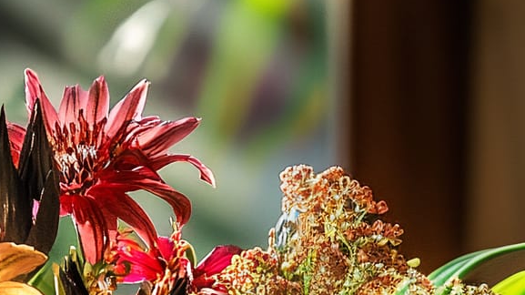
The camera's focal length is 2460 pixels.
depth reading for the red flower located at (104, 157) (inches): 42.3
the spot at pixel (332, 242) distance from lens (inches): 41.7
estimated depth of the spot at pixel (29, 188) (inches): 41.4
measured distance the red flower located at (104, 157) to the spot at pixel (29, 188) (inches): 1.7
